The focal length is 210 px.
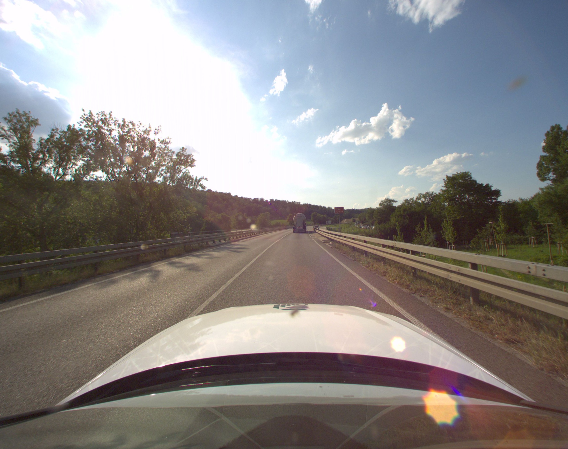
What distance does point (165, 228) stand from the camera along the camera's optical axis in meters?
31.5

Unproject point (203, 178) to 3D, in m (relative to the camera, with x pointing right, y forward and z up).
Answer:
(-13.44, 33.81, 7.07)

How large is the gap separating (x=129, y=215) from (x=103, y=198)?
181 inches

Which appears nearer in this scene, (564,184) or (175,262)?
(175,262)

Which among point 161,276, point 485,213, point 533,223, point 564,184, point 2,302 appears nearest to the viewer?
point 2,302

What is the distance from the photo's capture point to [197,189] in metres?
36.6

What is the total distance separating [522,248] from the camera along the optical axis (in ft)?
104

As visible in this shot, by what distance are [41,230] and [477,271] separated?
43272 mm

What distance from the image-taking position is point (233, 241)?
19.8 meters

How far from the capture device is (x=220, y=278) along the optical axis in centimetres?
612

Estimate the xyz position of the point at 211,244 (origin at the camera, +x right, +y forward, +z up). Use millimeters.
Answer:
(-5996, 16573, -1628)

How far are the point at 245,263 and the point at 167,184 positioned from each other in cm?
2925

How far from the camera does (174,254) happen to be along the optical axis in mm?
11351

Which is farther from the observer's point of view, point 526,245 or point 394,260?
point 526,245

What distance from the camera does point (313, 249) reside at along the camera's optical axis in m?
13.0

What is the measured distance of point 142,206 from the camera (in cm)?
3037

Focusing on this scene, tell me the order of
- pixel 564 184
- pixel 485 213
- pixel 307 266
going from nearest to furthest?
pixel 307 266
pixel 564 184
pixel 485 213

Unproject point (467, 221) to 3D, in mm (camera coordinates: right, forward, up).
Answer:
(40527, 48074, 432)

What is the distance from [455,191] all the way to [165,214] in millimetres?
60410

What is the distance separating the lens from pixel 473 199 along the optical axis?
156ft

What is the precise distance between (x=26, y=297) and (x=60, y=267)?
1.47 meters

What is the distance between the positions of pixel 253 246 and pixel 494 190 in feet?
192

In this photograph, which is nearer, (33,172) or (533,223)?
(33,172)
